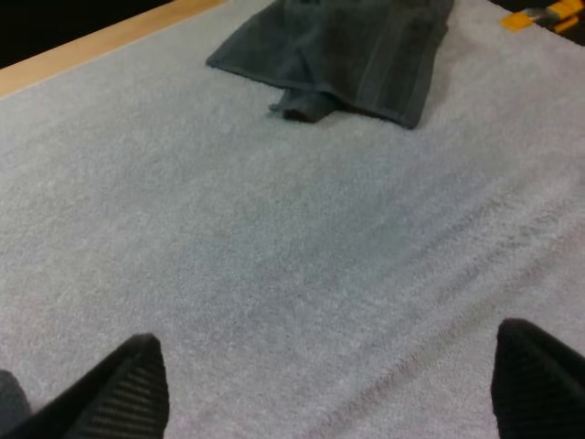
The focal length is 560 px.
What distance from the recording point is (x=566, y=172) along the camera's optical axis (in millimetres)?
520

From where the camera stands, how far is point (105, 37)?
0.654 metres

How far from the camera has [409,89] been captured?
57.3cm

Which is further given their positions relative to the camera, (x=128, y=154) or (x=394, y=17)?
(x=394, y=17)

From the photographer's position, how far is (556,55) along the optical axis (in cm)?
63.5

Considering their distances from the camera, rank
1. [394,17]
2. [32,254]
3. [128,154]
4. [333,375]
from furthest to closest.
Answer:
[394,17] > [128,154] > [32,254] > [333,375]

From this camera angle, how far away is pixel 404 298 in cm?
43.4

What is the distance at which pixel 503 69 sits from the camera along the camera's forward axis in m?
0.618

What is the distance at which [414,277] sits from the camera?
44.7 centimetres

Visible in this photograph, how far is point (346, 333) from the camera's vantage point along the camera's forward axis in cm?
41.5

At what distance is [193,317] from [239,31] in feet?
1.170

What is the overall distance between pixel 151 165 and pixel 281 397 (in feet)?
0.843

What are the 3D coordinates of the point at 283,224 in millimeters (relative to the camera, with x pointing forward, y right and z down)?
(480, -18, -4)

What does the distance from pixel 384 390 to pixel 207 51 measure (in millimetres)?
434

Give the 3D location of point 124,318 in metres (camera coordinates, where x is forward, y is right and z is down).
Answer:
(0.423, -0.136, 0.068)

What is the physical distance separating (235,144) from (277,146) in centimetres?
4.1

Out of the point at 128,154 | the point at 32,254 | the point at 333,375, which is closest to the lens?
the point at 333,375

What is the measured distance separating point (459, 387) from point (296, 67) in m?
0.363

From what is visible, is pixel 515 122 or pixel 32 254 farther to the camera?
pixel 515 122

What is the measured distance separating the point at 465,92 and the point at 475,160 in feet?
0.334

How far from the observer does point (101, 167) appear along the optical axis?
0.521m

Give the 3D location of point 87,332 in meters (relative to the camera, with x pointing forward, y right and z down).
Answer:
(0.416, -0.161, 0.076)
